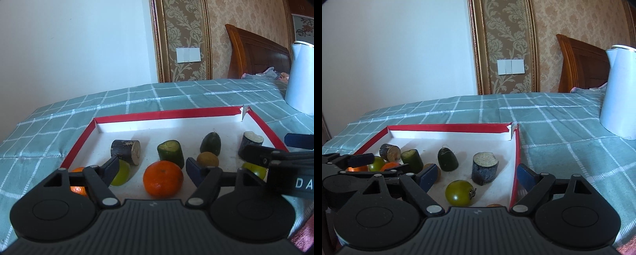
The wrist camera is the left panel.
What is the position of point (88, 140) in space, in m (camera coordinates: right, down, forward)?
(-0.116, 0.030, 0.243)

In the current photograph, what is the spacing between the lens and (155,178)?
0.468 ft

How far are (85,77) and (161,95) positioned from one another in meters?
0.491

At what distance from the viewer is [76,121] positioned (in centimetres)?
35.5

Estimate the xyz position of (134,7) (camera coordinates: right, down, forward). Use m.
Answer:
(-0.105, -0.646, 0.616)

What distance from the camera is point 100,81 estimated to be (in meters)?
0.740

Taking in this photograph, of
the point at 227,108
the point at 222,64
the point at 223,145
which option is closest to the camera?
the point at 223,145

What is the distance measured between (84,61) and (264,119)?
0.802m

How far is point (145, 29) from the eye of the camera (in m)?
0.698

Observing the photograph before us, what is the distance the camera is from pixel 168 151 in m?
0.177

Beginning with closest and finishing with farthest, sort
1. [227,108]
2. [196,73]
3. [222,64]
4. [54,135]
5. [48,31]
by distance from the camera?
[227,108]
[54,135]
[48,31]
[196,73]
[222,64]

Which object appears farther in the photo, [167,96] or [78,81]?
[78,81]

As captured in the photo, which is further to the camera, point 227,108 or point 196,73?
point 196,73

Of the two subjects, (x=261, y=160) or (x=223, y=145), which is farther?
(x=223, y=145)

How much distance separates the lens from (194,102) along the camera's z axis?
0.382 m

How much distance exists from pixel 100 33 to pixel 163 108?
58.7 cm

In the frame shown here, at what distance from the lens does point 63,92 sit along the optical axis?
26.89 inches

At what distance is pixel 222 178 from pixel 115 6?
866mm

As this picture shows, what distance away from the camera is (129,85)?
813 mm

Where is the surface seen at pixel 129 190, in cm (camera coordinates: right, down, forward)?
(-2.9, 8.1, 16.5)

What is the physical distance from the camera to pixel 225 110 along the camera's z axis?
264 mm

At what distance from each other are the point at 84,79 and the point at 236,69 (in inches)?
40.44

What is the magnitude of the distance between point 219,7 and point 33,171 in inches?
52.13
